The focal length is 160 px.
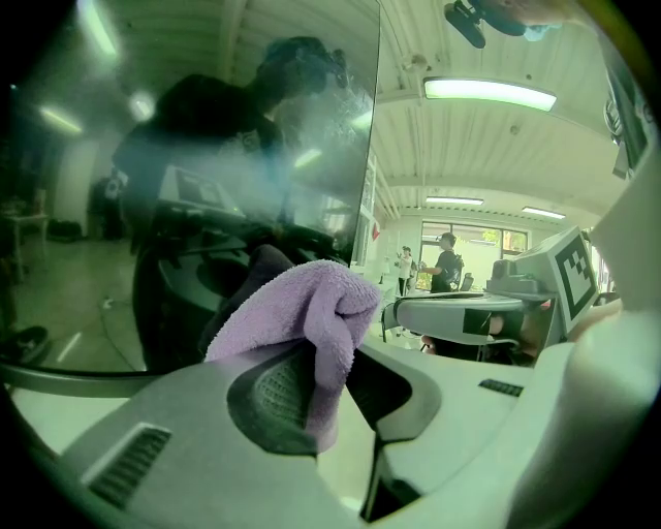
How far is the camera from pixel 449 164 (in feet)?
7.271

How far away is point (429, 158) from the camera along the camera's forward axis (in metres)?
2.251

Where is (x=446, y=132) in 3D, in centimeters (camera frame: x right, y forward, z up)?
(170.7, 155.8, 184.0)

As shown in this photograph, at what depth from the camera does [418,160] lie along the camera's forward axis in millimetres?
2387

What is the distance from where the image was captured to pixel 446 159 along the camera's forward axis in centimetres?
212.0

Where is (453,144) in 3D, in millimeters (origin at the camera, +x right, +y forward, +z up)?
(1959, 1713, 1810)

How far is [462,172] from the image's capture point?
2.275m

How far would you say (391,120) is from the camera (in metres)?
1.628

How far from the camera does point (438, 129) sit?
155.9 cm

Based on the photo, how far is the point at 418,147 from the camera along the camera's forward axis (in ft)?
6.721

